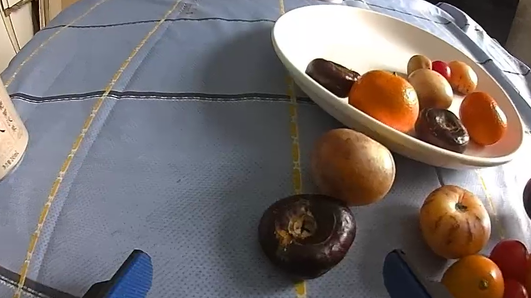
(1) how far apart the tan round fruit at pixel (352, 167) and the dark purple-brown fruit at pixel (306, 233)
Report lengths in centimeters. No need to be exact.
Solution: 4 cm
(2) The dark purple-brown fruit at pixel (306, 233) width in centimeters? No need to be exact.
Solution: 4 cm
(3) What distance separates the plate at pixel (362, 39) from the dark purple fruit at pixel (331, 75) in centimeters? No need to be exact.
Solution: 16 cm
